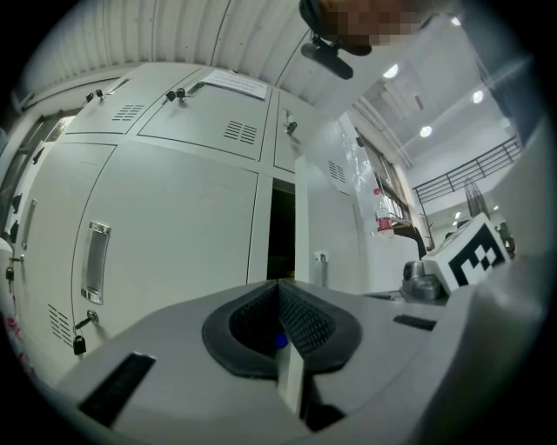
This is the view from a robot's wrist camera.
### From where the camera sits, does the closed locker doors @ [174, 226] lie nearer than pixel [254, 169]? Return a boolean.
true

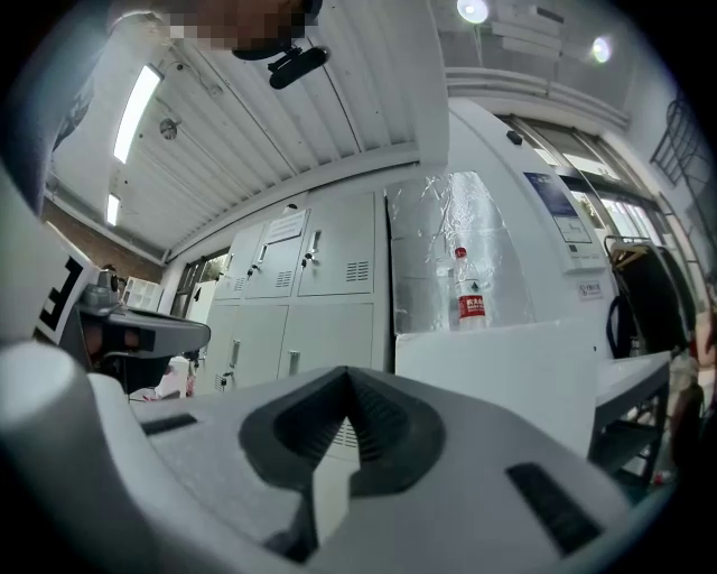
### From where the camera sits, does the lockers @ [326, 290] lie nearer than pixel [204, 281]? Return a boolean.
true

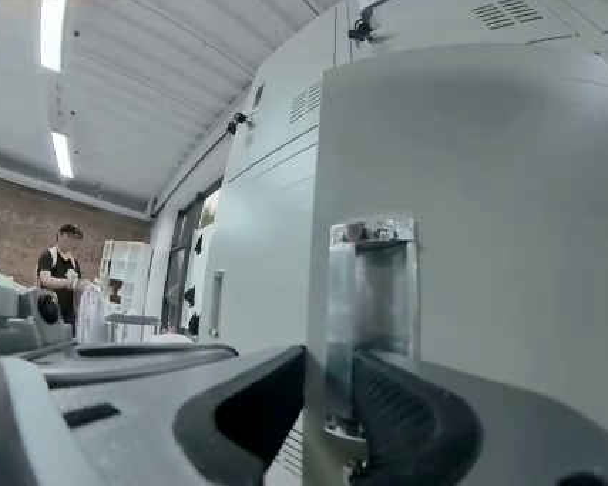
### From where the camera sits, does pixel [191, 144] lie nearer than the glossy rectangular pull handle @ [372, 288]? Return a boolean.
false

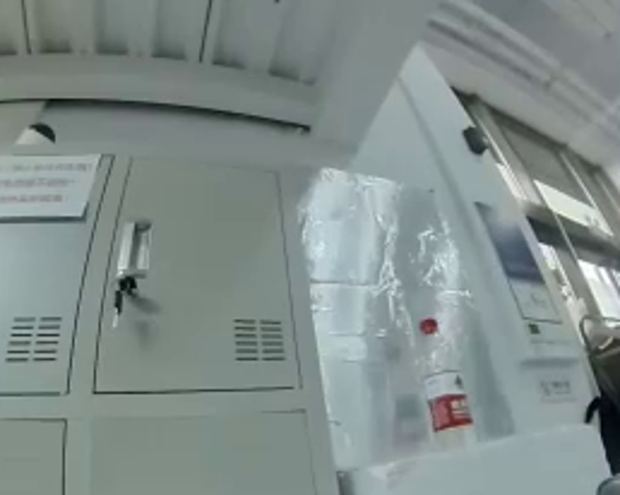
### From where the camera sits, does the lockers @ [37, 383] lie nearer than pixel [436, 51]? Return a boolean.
true

